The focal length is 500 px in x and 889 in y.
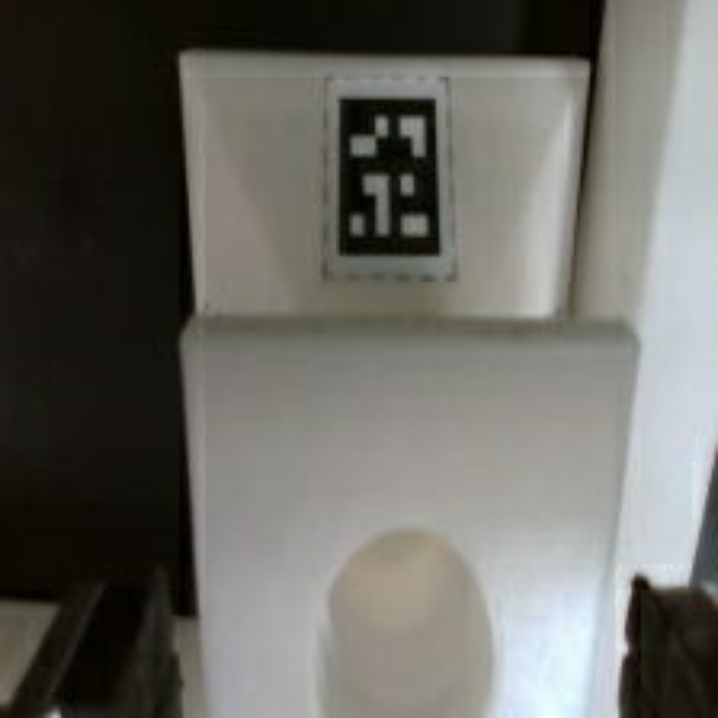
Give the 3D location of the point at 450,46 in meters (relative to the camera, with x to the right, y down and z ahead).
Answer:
(0.019, -0.039, 0.113)

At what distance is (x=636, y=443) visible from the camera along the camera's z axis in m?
0.10

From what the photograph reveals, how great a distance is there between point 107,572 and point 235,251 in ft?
0.25

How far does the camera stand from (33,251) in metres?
0.12

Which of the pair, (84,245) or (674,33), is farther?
(84,245)

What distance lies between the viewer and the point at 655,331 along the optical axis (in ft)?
0.32

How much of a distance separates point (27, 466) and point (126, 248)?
45 mm

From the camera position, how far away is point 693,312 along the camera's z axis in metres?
0.10

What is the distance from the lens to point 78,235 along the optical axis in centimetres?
12.1

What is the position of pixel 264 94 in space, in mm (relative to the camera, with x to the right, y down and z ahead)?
(-19, -27, 95)

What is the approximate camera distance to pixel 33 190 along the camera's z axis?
11.8cm

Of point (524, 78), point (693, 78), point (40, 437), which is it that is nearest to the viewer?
point (693, 78)

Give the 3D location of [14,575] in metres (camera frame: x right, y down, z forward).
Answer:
(-0.095, 0.034, 0.138)

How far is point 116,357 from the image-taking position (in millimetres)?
127

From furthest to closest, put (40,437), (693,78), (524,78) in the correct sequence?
1. (40,437)
2. (524,78)
3. (693,78)

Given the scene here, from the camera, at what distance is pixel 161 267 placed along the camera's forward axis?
0.12 meters

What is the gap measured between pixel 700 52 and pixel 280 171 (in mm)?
75

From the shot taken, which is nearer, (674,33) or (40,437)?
(674,33)

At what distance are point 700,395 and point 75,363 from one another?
0.461ft

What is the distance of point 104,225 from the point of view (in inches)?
4.74

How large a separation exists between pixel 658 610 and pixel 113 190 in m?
0.12

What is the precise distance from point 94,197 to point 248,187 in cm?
4.8
